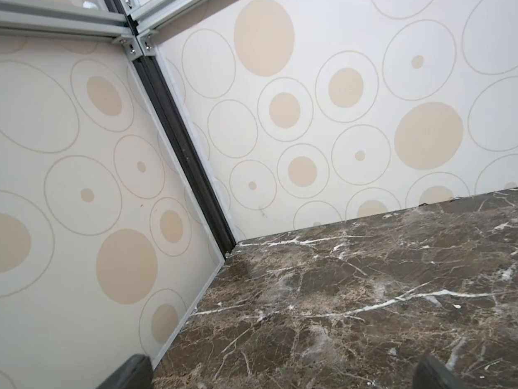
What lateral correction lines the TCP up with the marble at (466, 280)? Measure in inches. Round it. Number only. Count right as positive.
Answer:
8
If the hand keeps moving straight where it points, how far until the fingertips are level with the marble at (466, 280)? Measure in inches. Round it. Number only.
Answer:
7
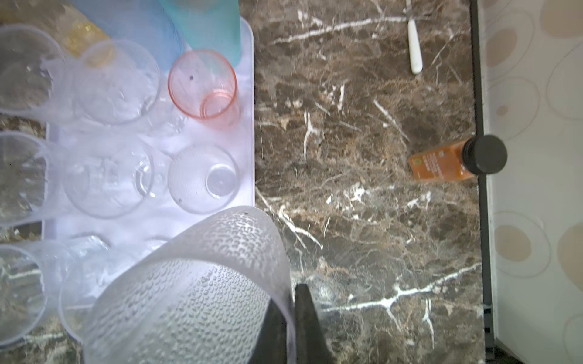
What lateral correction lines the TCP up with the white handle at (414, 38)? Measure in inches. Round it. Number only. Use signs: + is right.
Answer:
8
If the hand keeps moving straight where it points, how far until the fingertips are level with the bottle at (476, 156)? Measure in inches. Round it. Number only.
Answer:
6
